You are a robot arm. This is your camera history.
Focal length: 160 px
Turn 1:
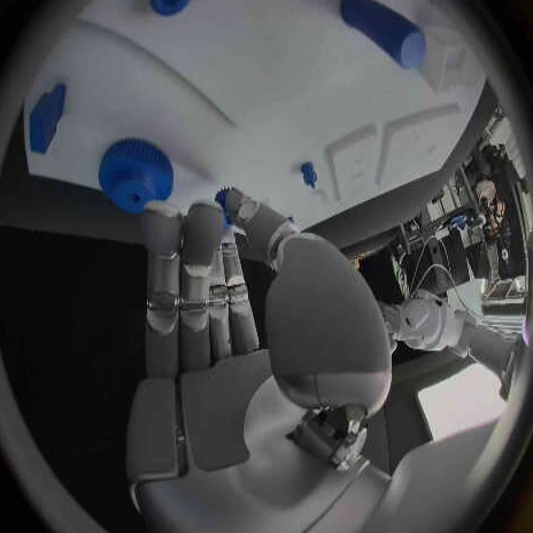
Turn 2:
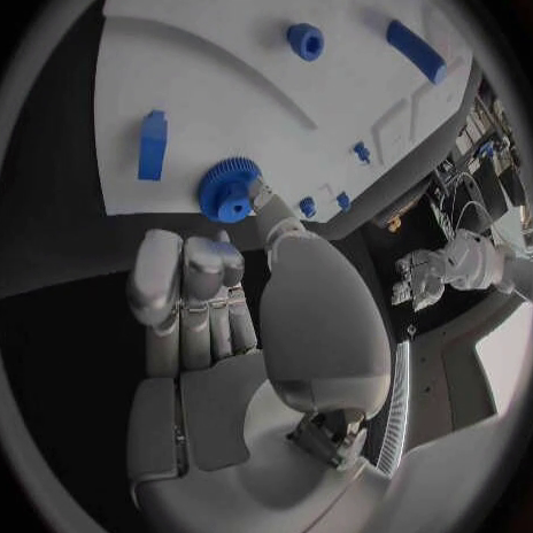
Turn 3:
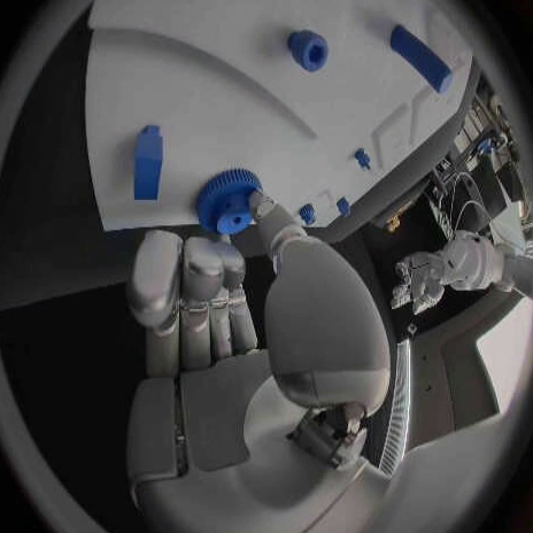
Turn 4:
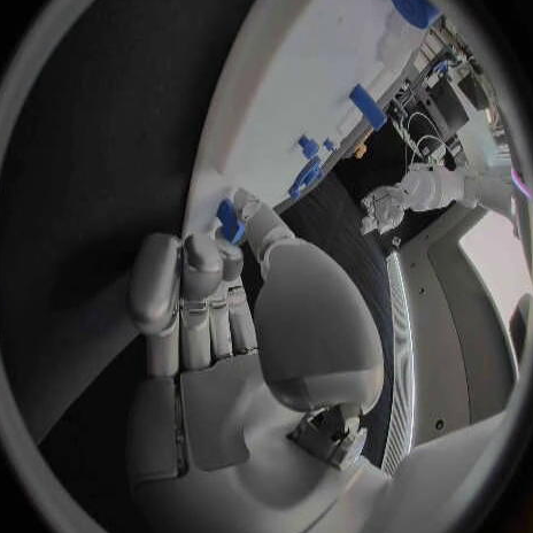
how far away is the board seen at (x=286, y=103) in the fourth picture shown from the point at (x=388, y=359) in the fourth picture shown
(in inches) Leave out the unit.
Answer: 67.5
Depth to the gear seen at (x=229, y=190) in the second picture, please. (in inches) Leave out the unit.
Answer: 4.5
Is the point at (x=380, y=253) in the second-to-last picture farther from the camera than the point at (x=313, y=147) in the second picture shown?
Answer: Yes
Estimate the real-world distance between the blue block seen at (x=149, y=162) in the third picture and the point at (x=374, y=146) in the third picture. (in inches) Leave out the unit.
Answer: 8.8
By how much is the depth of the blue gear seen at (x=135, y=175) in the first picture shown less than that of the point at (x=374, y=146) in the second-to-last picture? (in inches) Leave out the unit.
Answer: 2.7
